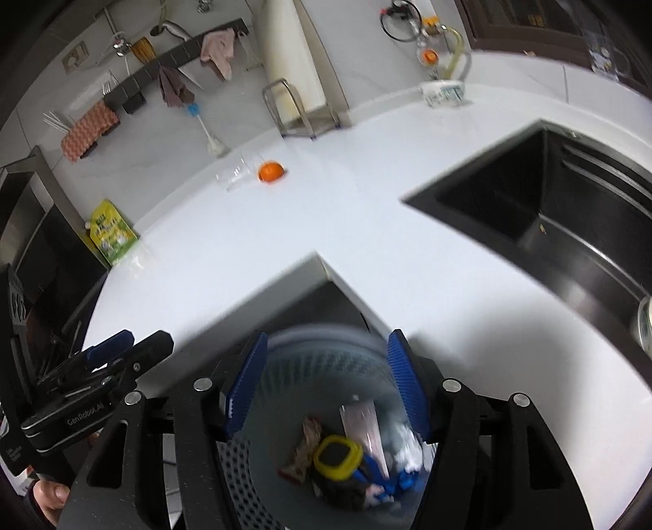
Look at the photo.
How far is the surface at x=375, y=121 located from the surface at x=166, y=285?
Around 51.6 cm, point to point.

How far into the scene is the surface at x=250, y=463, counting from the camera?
25.2 cm or so.

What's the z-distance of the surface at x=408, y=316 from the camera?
Depth: 14.8 cm.

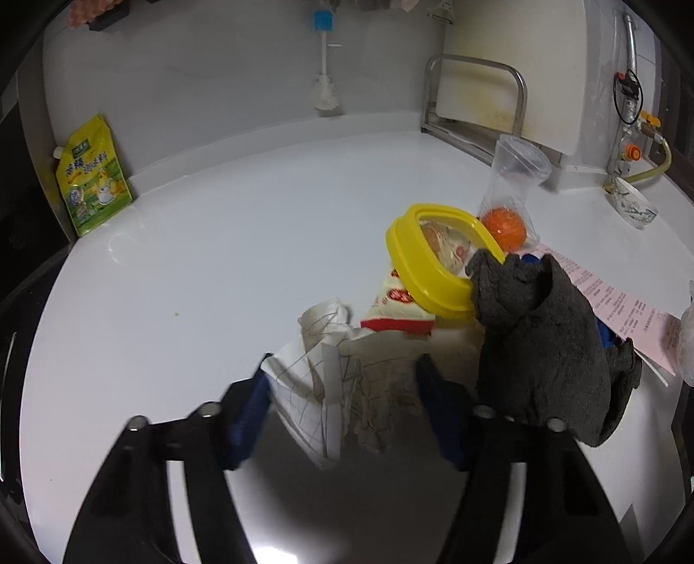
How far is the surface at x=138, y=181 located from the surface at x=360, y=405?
Around 46.2 cm, point to point.

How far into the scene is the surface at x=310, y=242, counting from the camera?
21.0 cm or so.

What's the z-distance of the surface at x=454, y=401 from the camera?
Depth: 8.1 cm.

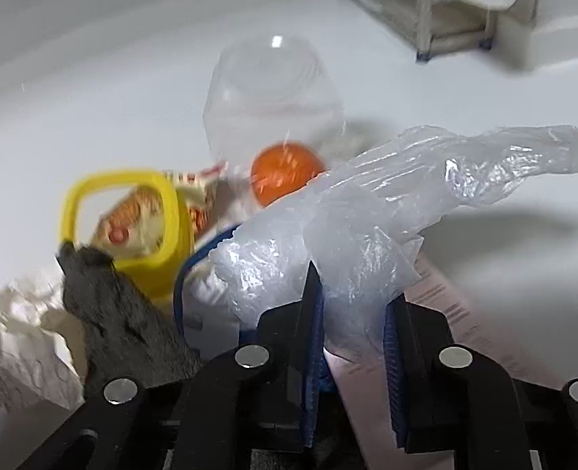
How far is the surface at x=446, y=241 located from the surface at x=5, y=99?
Around 54.6 cm, point to point.

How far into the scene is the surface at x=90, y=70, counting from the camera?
43.6 cm or so.

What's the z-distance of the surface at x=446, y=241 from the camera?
Depth: 21.4 cm.

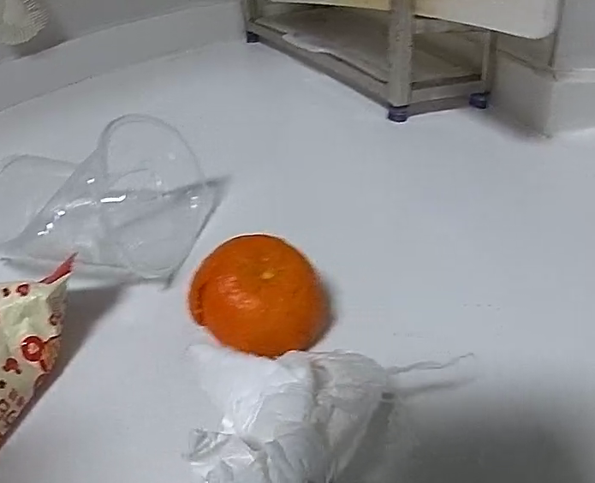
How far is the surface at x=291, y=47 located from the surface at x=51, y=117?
Around 18.8 cm, point to point.

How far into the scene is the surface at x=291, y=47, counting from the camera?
40.2 cm or so.

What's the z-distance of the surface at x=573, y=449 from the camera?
Depth: 14.0 cm.

